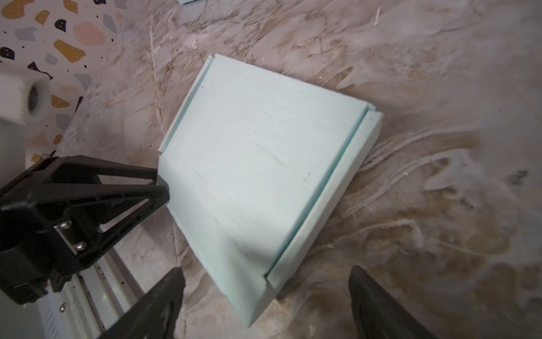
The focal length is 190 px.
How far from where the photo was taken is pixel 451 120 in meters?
0.121

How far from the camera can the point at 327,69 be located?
17.0 centimetres

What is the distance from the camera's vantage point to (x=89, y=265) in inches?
5.83

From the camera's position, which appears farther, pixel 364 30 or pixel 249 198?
pixel 364 30

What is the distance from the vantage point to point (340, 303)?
0.120m

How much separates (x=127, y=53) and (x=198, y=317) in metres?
0.493

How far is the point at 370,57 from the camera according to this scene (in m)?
0.155

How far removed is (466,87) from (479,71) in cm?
1.1

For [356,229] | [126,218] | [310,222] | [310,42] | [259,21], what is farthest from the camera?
[259,21]

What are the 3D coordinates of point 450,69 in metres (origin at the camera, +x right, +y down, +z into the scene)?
(0.118, -0.062, 0.128)

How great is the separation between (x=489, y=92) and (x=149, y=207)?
0.253 m

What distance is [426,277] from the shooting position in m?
0.107

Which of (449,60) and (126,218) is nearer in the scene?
(449,60)

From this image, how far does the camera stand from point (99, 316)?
21.7 cm

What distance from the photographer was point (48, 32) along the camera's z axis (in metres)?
0.434

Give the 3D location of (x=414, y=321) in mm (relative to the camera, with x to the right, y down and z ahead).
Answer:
(47, 46, 64)

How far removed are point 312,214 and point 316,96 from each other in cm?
6.9

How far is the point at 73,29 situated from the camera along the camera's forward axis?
1.518 ft

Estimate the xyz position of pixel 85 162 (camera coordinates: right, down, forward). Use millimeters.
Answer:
(-168, -6, 168)

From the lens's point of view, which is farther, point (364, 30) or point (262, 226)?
point (364, 30)

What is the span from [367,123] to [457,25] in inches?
4.17

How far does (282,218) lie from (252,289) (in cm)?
4.2

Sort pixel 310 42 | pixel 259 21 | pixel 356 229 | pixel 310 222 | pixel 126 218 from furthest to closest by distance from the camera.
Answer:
pixel 259 21 > pixel 310 42 > pixel 126 218 > pixel 356 229 > pixel 310 222
